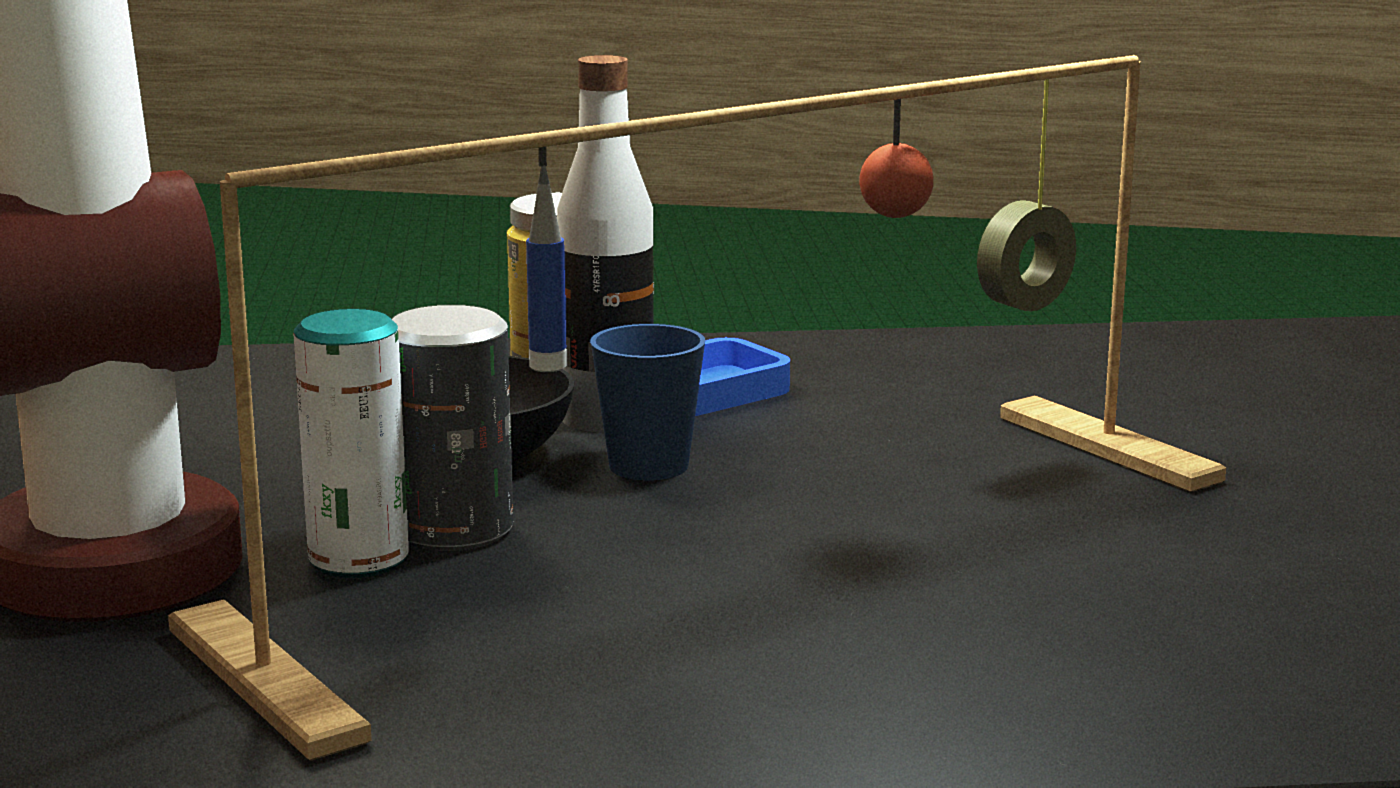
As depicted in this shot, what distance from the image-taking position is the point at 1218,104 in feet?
14.987

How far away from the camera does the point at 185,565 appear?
1.026m

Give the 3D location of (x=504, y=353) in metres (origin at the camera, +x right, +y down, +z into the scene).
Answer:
(-0.105, -0.022, 1.088)

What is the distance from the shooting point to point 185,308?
3.284 feet

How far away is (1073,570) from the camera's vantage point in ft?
3.536

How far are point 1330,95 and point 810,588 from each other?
3.791m

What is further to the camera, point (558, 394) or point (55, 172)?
point (558, 394)

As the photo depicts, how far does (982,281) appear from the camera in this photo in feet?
3.854

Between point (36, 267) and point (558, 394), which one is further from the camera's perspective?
point (558, 394)

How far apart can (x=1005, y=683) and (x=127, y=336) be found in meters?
0.456

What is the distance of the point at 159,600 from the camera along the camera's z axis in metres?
1.021

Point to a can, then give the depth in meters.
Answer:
(352, 442), 1.039 meters

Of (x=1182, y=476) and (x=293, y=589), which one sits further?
(x=1182, y=476)

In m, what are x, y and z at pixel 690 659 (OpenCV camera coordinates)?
(-0.005, 0.128, 0.976)

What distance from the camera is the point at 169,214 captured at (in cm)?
100.0

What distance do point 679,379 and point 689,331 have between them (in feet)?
0.156

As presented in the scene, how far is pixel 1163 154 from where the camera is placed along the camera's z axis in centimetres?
462.6

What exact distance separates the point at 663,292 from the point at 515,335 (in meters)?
2.788
